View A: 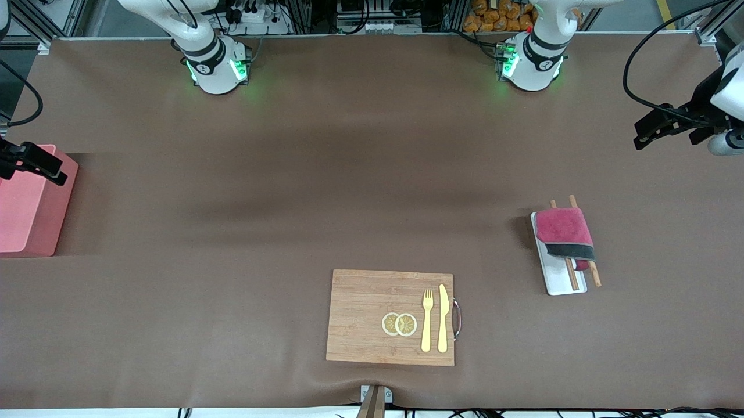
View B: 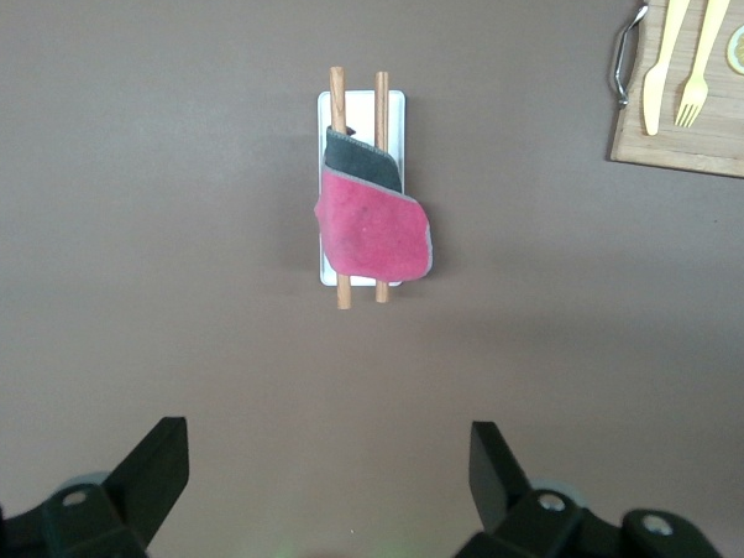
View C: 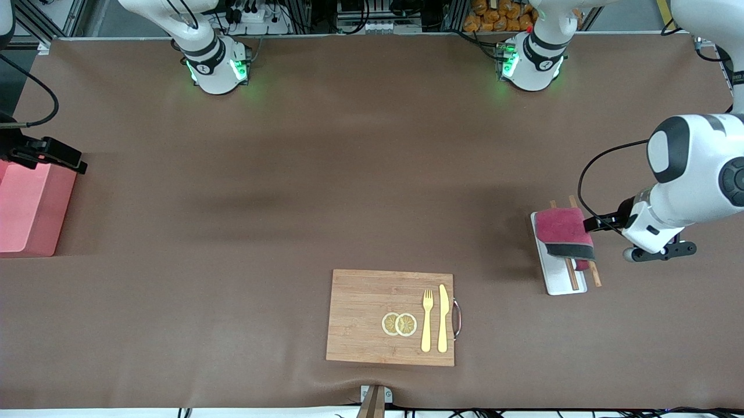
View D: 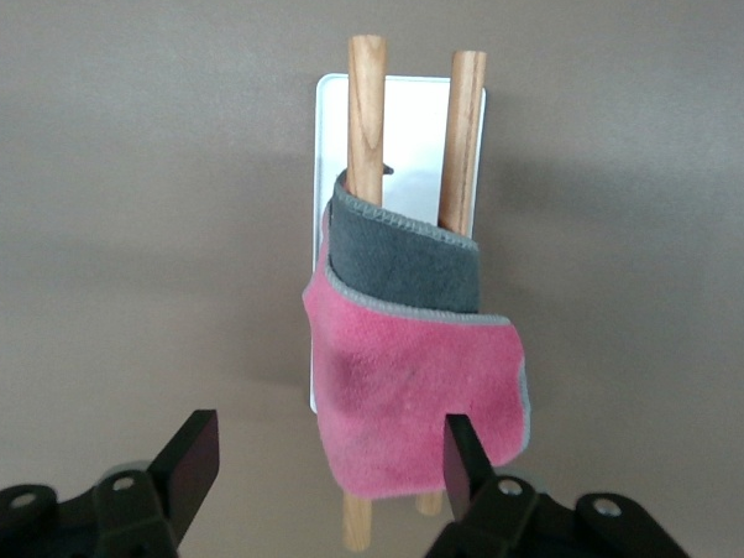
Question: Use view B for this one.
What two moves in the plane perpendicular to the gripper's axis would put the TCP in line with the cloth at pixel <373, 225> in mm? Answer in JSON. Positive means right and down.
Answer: {"right_mm": 23, "down_mm": -75}

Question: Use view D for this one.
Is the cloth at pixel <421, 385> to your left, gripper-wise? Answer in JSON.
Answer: {"result": false}

